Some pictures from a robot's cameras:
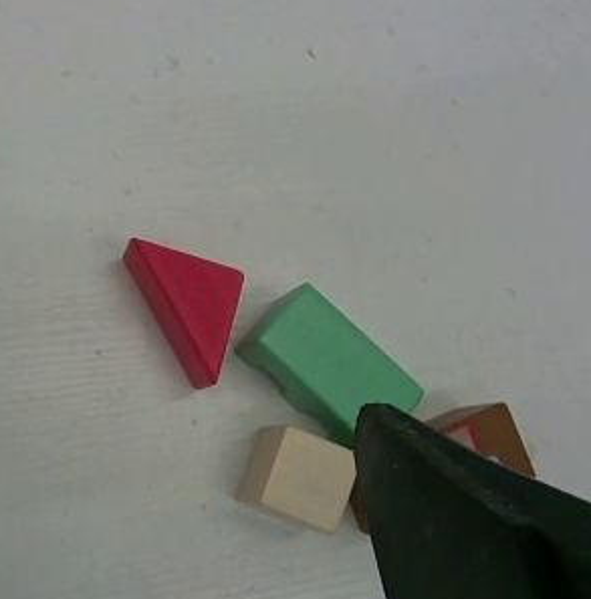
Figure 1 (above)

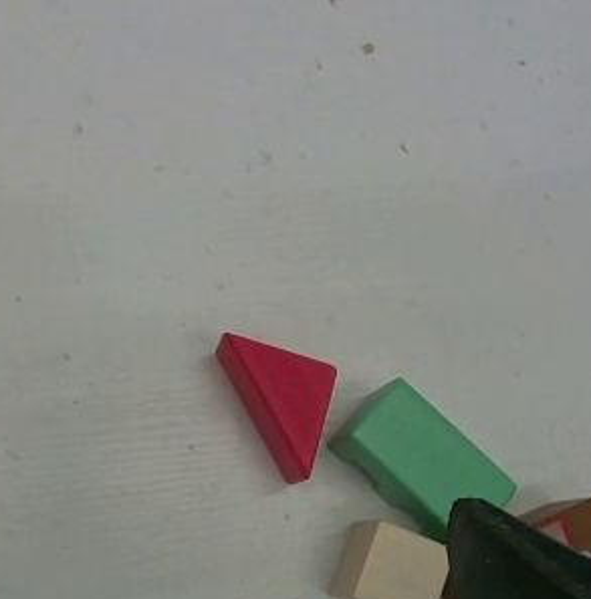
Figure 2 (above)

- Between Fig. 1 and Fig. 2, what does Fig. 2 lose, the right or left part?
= right
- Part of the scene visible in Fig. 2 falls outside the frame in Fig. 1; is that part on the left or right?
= left
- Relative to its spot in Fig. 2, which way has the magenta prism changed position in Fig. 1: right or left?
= left
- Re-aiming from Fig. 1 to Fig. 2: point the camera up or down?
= up
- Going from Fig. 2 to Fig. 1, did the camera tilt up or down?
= down
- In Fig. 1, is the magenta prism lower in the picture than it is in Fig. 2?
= no
